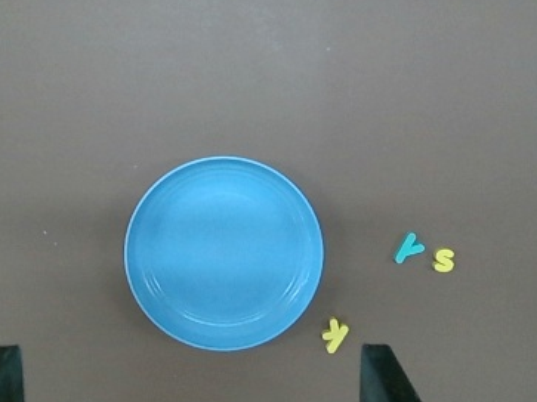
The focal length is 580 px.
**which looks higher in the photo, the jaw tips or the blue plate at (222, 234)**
the blue plate at (222, 234)

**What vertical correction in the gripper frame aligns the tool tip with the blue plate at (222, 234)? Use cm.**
down: 7.0 centimeters

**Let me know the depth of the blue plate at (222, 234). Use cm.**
58.7 centimeters

